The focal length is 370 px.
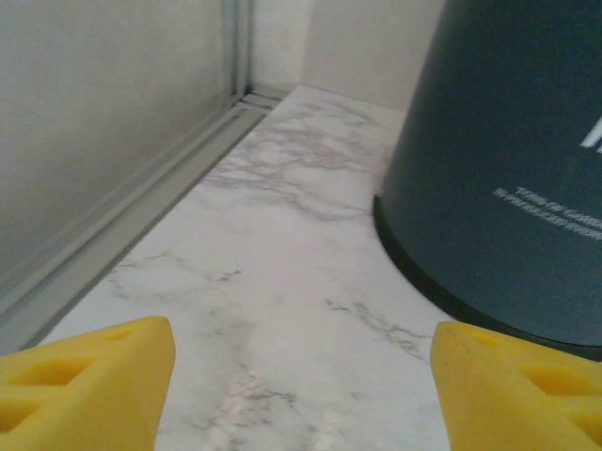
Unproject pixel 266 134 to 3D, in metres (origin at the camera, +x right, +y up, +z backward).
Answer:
(-0.036, 0.096, -0.397)

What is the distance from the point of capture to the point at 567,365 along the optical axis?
72 millimetres

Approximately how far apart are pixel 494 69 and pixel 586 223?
3.42 inches

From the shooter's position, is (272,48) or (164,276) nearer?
(164,276)

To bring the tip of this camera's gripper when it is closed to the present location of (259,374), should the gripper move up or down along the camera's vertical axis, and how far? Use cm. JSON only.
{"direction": "down", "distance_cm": 5.5}

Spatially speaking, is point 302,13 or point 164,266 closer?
point 164,266

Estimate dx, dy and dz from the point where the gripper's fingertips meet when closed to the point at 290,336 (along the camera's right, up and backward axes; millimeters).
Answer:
(-7, -40, -131)

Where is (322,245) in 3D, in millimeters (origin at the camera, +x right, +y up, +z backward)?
(17, -17, -286)

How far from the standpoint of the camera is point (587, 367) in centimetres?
7.2

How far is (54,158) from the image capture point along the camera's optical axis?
283 mm

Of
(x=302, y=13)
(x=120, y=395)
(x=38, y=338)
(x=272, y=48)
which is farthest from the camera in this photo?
(x=272, y=48)

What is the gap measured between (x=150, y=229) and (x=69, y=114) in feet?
0.363

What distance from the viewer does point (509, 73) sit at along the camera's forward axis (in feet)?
0.566

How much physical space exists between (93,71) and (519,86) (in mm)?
299

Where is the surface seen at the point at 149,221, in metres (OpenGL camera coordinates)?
(-0.120, 0.002, -0.293)

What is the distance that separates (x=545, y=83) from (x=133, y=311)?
251 mm

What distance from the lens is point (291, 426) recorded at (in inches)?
7.45

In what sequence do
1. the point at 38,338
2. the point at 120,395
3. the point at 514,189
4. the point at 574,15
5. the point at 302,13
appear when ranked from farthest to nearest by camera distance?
the point at 302,13 → the point at 38,338 → the point at 514,189 → the point at 574,15 → the point at 120,395

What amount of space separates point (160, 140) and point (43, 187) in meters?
0.141

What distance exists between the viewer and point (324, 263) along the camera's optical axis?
27.3 cm

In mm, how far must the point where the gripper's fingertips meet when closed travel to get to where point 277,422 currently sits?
120

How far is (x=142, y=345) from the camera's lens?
0.082 meters

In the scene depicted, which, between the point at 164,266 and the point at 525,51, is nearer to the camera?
the point at 525,51

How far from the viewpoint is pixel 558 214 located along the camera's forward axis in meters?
0.181

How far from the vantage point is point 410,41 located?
425 millimetres

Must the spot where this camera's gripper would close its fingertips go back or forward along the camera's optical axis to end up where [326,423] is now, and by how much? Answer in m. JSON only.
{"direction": "forward", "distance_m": 0.097}

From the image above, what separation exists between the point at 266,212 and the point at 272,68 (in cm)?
28.8
